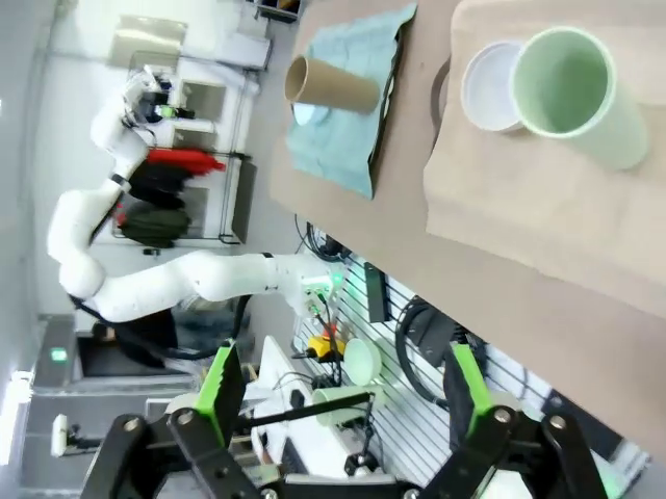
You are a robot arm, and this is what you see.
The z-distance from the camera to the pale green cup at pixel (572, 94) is 270 millimetres.
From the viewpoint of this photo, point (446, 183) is 488 millimetres away.
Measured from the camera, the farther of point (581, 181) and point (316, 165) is point (316, 165).
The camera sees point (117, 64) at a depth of 3163 millimetres.
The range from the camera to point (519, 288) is 415 millimetres.
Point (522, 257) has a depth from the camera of 411 millimetres.
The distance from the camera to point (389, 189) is 625 millimetres.
